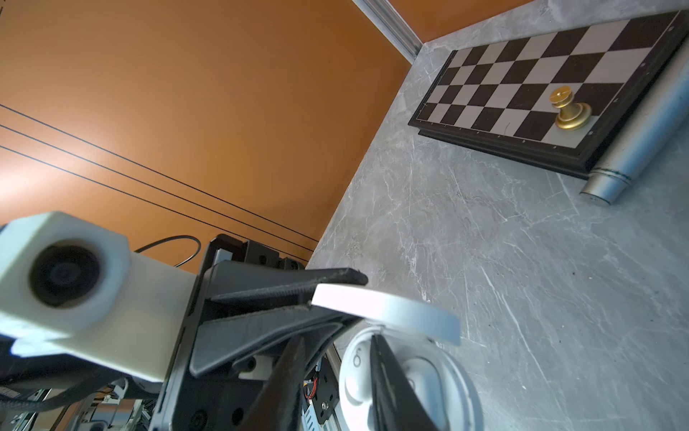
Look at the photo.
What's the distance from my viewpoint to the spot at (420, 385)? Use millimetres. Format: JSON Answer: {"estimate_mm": 79}
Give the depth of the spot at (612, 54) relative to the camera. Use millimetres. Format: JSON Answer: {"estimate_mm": 262}
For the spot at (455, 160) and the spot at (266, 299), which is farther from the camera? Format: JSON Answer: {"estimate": "spot at (455, 160)"}
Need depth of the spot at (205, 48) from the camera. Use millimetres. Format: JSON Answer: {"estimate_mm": 553}
